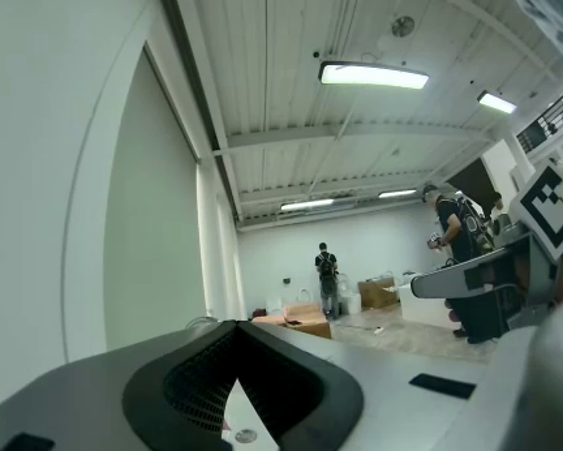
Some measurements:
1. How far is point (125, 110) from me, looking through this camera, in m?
0.661 m
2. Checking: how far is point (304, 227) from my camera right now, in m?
4.977 m
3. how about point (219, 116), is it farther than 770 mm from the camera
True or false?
true
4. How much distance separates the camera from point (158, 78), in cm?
105.5 cm
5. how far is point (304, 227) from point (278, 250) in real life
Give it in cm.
87.4 cm
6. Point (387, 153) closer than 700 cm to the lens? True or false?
true
